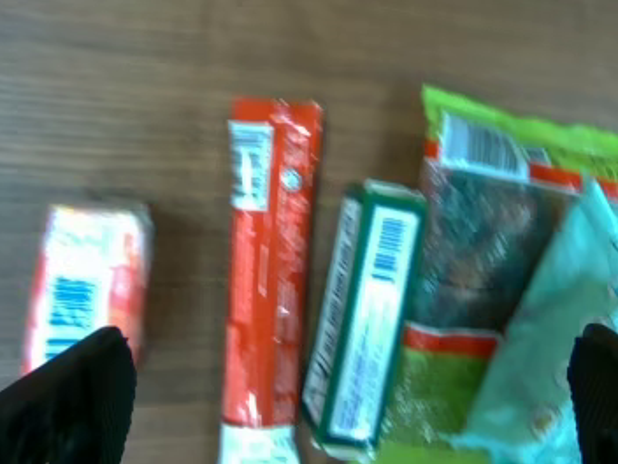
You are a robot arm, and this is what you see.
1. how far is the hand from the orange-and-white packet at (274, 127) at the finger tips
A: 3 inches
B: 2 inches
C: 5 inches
C
